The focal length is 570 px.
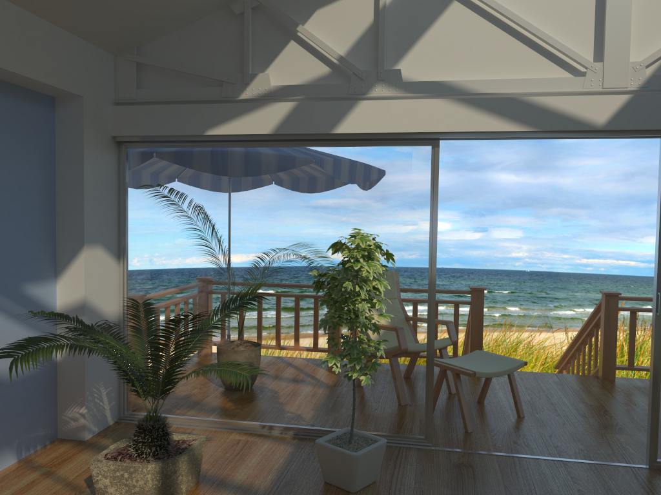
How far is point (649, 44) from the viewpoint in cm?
335

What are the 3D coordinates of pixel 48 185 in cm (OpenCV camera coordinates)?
(-176, -39, 358)

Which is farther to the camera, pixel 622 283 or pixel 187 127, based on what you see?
pixel 622 283

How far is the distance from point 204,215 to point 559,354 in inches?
307

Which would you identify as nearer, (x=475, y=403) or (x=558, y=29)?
(x=558, y=29)

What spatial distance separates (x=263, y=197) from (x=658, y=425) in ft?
9.22

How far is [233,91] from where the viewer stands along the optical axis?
3.77 meters

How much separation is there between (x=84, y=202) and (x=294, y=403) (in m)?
1.89

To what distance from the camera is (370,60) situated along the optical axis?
12.0 ft

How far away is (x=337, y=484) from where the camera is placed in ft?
10.2

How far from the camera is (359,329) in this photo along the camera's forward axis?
3.14m

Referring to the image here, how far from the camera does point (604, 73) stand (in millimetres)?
3341

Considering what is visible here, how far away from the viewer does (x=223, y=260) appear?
12.8 feet

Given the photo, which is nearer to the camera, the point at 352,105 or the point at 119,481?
the point at 119,481

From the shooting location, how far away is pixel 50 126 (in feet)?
11.8

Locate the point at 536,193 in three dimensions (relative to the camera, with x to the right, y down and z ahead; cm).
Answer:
(349, -93, 973)

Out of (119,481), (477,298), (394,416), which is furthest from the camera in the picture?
(477,298)

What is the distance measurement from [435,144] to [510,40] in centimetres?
76

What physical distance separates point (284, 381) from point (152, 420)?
3.61 ft

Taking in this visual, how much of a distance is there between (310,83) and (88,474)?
2697 mm

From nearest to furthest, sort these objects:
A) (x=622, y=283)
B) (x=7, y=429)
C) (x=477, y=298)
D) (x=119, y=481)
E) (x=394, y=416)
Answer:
(x=119, y=481) < (x=7, y=429) < (x=394, y=416) < (x=477, y=298) < (x=622, y=283)

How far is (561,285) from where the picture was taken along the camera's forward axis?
968 centimetres

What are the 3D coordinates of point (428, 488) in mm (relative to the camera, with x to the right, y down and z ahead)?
(536, 1313, 3118)
